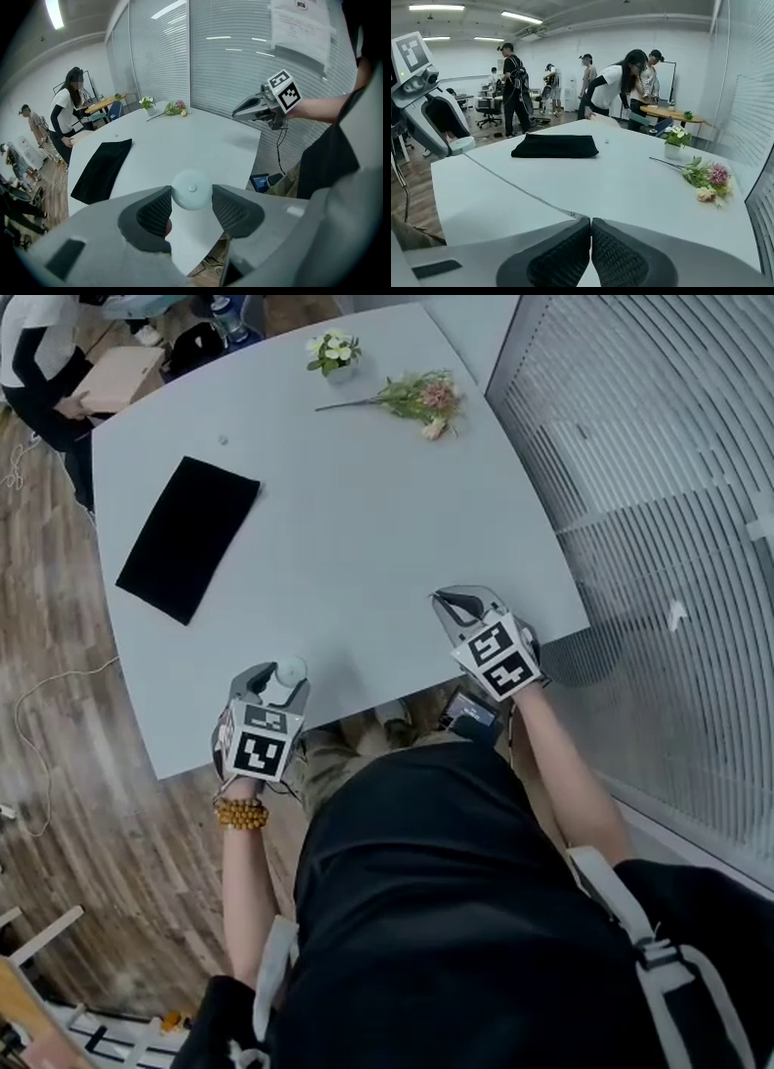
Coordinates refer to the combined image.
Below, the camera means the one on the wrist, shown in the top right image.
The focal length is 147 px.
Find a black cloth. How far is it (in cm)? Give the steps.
Pixel: (555, 147)
Opposite edges: (518, 145), (595, 146)
Apparent size = √((595 − 518)² + (146 − 145)²) = 77 px
Real size ≈ 34.3 cm
Depth = focal length × real size / apparent size = 147 × 34.3 / 77 = 65.5 cm
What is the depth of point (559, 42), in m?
4.534
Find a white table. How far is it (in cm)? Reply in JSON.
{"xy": [666, 198], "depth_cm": 38.1}
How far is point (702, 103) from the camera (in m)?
2.378
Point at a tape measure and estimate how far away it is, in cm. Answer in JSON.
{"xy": [462, 148], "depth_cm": 18.7}
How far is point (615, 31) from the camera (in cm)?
344.6
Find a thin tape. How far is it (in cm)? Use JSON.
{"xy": [520, 187], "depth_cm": 38.3}
